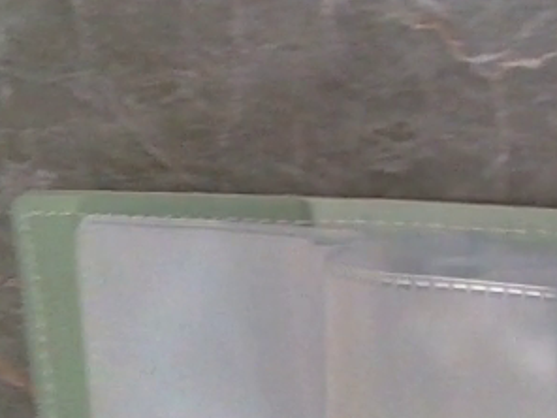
> Looking from the camera, how much further away is the spot at pixel x=40, y=95 than the spot at pixel x=298, y=255, in cm? Round it. Format: JSON
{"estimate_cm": 3}
> Determine whether the spot at pixel x=480, y=257 is located at a distance greater than 20 centimeters from the camera. Format: JSON
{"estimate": false}
> What's the camera depth reading for the spot at pixel x=138, y=385, in cm? Round it. Format: JSON
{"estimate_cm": 13}
